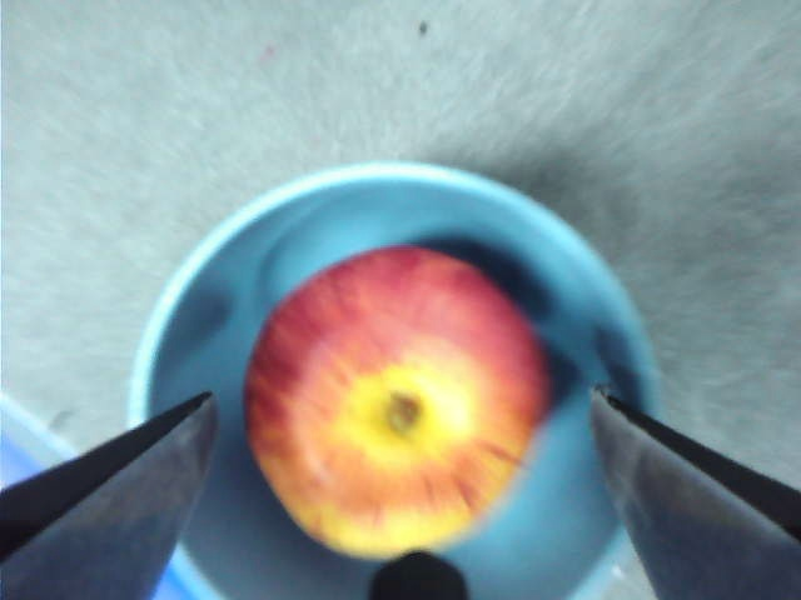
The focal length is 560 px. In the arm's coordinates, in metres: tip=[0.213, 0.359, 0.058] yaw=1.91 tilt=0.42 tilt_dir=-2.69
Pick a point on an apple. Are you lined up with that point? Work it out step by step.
Apple: pixel (396, 386)
Going straight down, the gripper lands at: (409, 407)
Offset right in the picture ≈ -0.002 m
Offset up in the picture ≈ 0.006 m
Picture right, in the arm's axes = (cos(yaw), sin(yaw)) = (cos(1.91), sin(1.91)) = (-0.333, 0.943)
Picture up, in the arm's axes = (-sin(yaw), cos(yaw)) = (-0.943, -0.333)
Move = offset right × picture right + offset up × picture up = -0.002 × (-0.333, 0.943) + 0.006 × (-0.943, -0.333) = (-0.005, -0.004) m
Target = tip + move = (0.213, 0.359) + (-0.005, -0.004) = (0.208, 0.355) m
Length of the move = √((-0.005)² + (-0.004)²) = 0.006 m
Lined up (within 0.02 m)? 0.006 < 0.02, so yes
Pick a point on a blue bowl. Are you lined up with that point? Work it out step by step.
Blue bowl: pixel (555, 540)
Going straight down, the gripper lands at: (409, 407)
Offset right in the picture ≈ 0.036 m
Offset up in the picture ≈ -0.034 m
Picture right, in the arm's axes = (cos(yaw), sin(yaw)) = (cos(1.91), sin(1.91)) = (-0.333, 0.943)
Picture up, in the arm's axes = (-sin(yaw), cos(yaw)) = (-0.943, -0.333)
Move = offset right × picture right + offset up × picture up = 0.036 × (-0.333, 0.943) + (-0.034) × (-0.943, -0.333) = (0.020, 0.045) m
Target = tip + move = (0.213, 0.359) + (0.020, 0.045) = (0.233, 0.404) m
Length of the move = √(0.020² + 0.045²) = 0.049 m
Lined up (within 0.02 m)? 0.049 ≥ 0.02, so no
